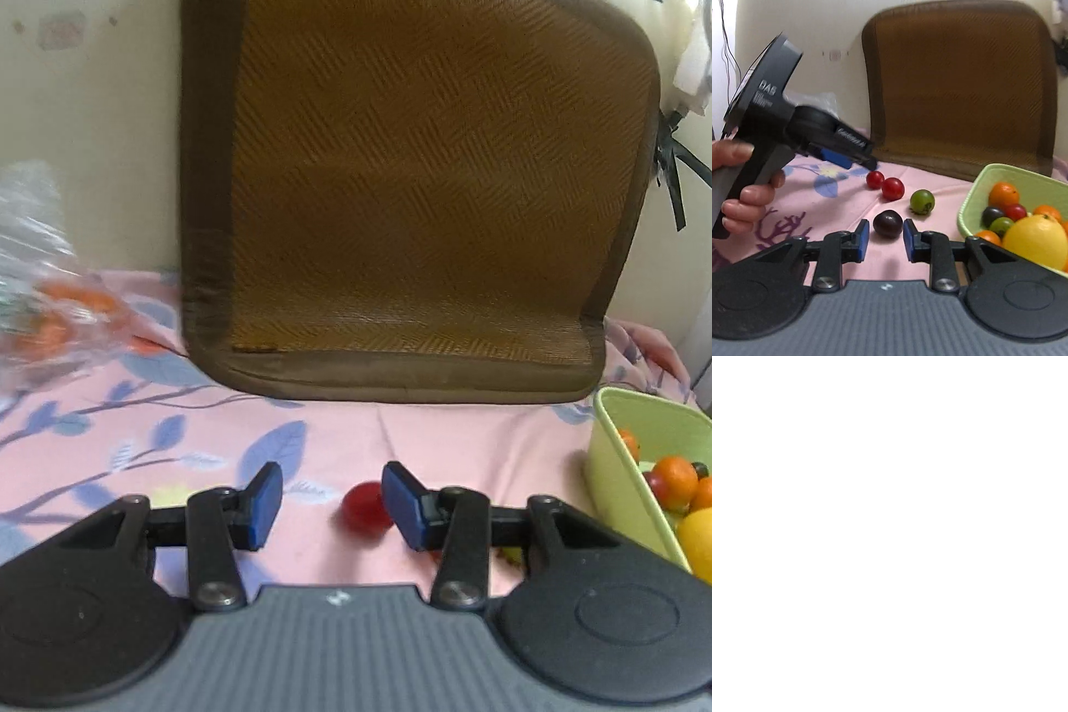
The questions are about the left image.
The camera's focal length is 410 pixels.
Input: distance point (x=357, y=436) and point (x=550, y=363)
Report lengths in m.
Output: approx 0.197 m
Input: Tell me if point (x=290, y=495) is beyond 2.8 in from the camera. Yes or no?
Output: Yes.
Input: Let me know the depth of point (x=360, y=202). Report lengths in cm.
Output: Depth: 26.8 cm.
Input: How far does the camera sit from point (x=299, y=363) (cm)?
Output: Close to 22.4 cm.
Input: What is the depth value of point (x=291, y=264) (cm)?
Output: It's roughly 28.3 cm from the lens.
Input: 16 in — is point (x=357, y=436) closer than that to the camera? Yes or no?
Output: Yes.
